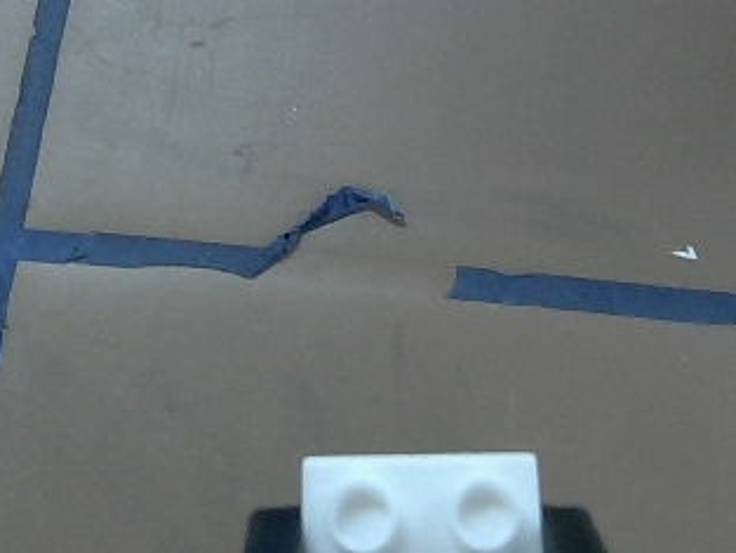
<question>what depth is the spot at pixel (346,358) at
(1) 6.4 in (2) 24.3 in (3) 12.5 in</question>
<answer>(3) 12.5 in</answer>
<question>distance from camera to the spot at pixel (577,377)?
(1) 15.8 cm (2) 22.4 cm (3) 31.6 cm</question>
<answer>(3) 31.6 cm</answer>
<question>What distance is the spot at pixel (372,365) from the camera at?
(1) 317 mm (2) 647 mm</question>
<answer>(1) 317 mm</answer>
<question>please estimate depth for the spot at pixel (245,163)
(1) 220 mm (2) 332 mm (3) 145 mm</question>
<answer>(2) 332 mm</answer>
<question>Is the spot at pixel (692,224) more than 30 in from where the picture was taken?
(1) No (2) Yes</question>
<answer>(1) No</answer>
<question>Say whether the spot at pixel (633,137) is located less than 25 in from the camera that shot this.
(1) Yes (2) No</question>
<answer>(1) Yes</answer>
